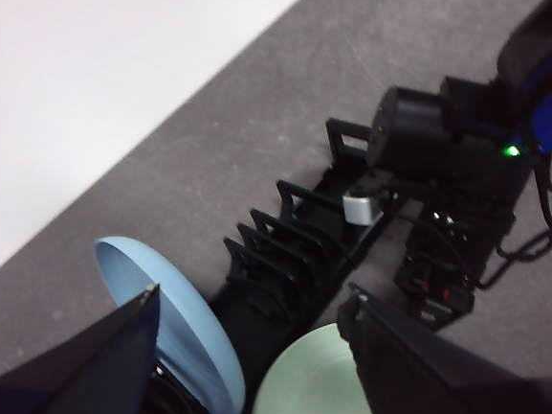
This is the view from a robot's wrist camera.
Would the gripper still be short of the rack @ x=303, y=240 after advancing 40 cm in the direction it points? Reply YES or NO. NO
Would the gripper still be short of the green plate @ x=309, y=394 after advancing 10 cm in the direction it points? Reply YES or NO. YES
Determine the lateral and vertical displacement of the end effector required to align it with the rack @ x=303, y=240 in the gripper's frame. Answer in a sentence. The in-plane displacement from the gripper axis to the rack @ x=303, y=240 amounts to 5.2 cm right and 11.2 cm down.
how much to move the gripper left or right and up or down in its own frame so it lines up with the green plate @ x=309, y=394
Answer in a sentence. In the tool frame, pointing the fingers straight at the green plate @ x=309, y=394 calls for a shift of 5.4 cm right and 23.9 cm down.
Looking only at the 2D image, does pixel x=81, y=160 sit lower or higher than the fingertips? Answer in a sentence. In the 2D image, pixel x=81, y=160 appears higher than the fingertips.
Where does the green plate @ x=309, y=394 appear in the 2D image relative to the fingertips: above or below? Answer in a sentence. In the 2D image, the green plate @ x=309, y=394 is below the fingertips.
